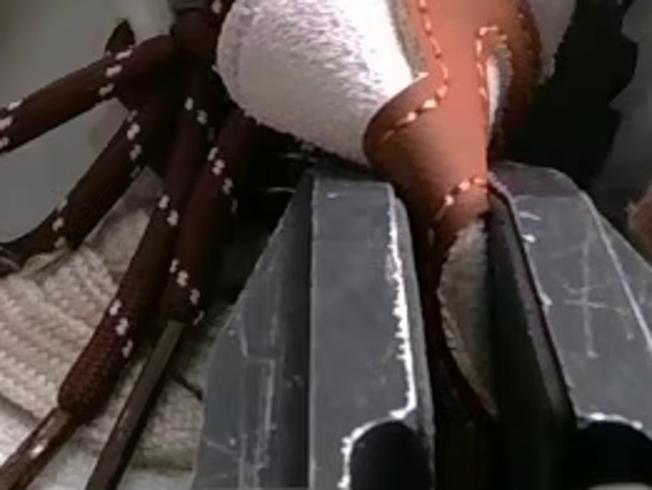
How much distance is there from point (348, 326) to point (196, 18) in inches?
1.83

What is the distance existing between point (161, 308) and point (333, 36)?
34 millimetres

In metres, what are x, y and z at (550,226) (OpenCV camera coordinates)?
(0.018, -0.002, 0.077)

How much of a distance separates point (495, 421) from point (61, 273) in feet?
0.18

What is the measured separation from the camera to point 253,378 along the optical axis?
0.218 ft

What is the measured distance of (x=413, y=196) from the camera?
0.08 meters

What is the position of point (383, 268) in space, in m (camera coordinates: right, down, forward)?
(0.004, 0.002, 0.072)

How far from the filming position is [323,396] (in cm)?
6.3

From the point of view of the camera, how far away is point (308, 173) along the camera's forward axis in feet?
0.28

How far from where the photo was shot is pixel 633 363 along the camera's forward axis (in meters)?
0.07

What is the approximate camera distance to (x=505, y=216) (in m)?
0.08

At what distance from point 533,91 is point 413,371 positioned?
1.80 inches

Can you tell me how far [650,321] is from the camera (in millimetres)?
69

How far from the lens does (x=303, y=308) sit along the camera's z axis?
7.0cm

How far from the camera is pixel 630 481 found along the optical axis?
0.06 meters

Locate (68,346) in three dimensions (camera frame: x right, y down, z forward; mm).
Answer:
(-26, 10, 103)
